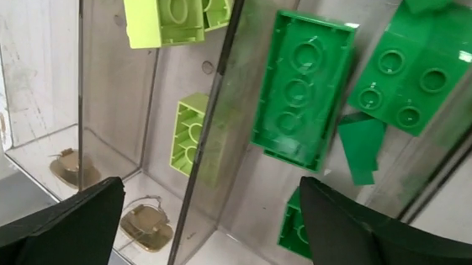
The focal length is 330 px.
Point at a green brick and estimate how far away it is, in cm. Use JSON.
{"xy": [310, 55], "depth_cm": 14.1}
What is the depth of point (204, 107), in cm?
18.7
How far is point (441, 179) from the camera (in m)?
0.095
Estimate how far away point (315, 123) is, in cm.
15.4
